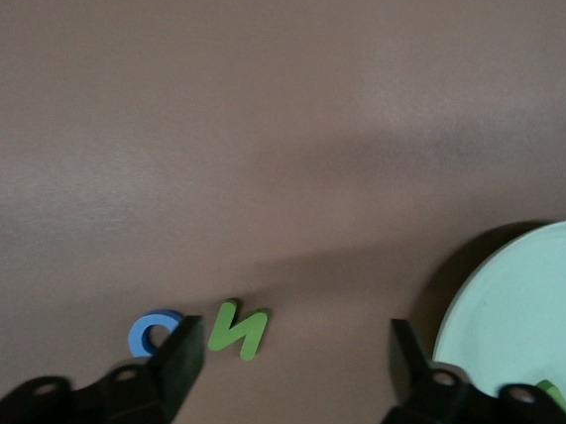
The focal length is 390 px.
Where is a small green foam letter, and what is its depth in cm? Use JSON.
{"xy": [225, 332], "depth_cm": 23.6}
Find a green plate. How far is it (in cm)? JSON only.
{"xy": [545, 311], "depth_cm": 26.8}
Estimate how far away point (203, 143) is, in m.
0.23
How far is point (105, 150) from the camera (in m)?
0.23
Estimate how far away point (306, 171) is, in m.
0.24
